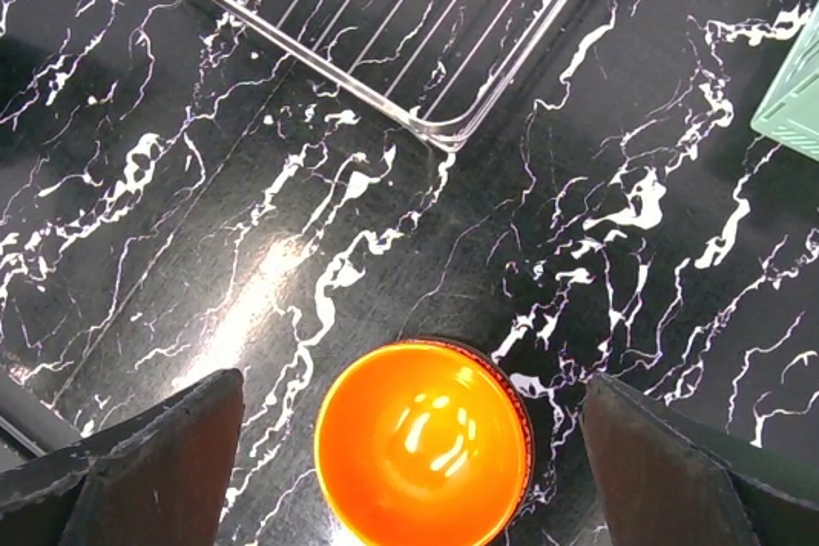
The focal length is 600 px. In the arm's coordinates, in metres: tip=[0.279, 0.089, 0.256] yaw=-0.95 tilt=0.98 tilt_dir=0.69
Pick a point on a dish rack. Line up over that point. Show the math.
Dish rack: pixel (424, 23)
Where the gripper would land: (446, 378)
Gap right in the image ≈ -0.014 m
Gap up in the image ≈ 0.241 m
Image right, in the arm's axes = (cos(yaw), sin(yaw)) = (cos(-0.95), sin(-0.95)) = (0.582, -0.813)
Image up, in the arm's axes = (-sin(yaw), cos(yaw)) = (0.813, 0.582)
Move = gap right × image right + gap up × image up = -0.014 × (0.582, -0.813) + 0.241 × (0.813, 0.582) = (0.188, 0.152) m
New position = tip + move = (0.279, 0.089) + (0.188, 0.152) = (0.467, 0.241) m
Distance to move = √(0.188² + 0.152²) = 0.242 m
Lined up before moving (within 0.02 m)? 0.242 ≥ 0.02, so no
